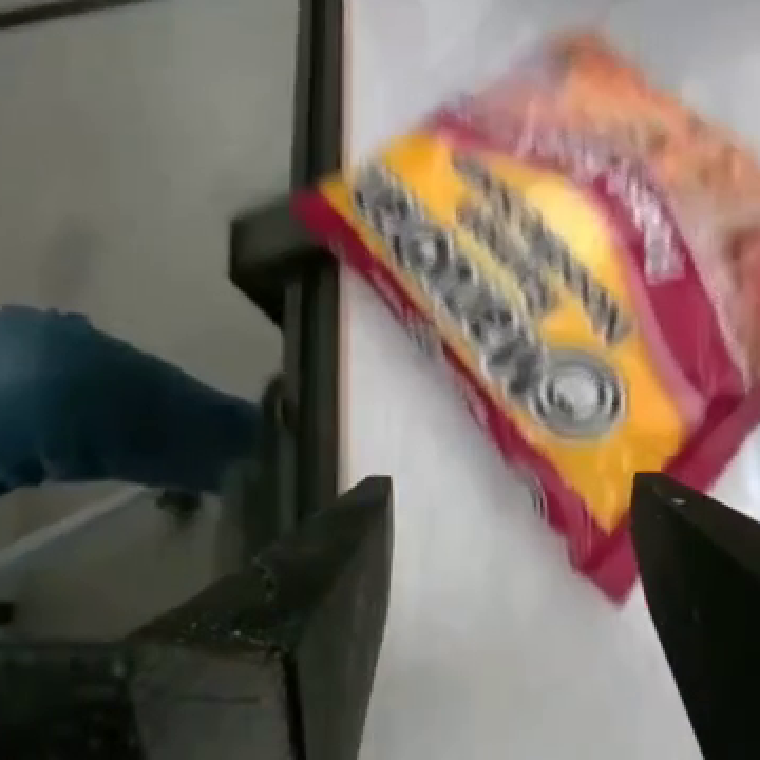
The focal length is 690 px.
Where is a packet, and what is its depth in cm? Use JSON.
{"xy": [579, 241], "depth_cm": 17.2}
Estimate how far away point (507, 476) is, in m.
0.196
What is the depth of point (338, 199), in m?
0.197
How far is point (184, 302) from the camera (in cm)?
117.0
